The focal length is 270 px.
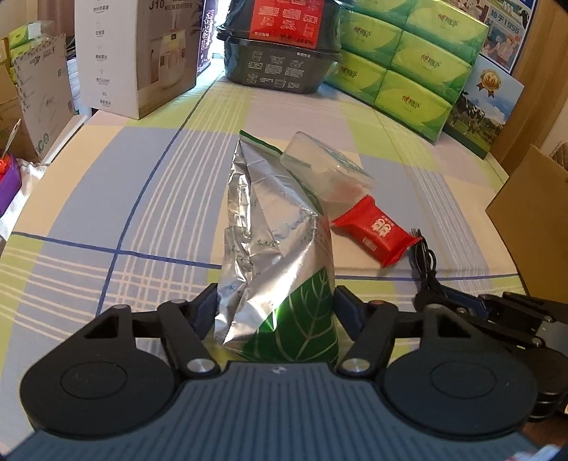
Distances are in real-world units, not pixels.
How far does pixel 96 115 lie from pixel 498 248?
565 millimetres

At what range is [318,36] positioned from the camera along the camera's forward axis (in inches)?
12.75

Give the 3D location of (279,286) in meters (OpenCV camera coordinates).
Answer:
(0.000, 0.029, 0.125)

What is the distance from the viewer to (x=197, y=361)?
6.1 cm

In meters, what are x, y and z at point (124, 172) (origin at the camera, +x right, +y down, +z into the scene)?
(-0.149, -0.051, 0.219)

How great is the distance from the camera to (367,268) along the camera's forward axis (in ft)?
0.67

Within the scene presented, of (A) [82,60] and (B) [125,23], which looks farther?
(A) [82,60]

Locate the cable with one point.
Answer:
(424,262)

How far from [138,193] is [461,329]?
239 millimetres

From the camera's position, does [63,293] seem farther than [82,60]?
No

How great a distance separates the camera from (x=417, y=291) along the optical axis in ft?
0.65

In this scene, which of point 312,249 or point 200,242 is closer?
point 312,249

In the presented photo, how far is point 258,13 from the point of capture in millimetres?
289

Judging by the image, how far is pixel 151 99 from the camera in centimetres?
27.8

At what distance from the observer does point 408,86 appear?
37.2 cm

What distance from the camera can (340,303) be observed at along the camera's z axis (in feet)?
0.41

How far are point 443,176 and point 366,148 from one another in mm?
132

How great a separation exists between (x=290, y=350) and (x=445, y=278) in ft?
0.59
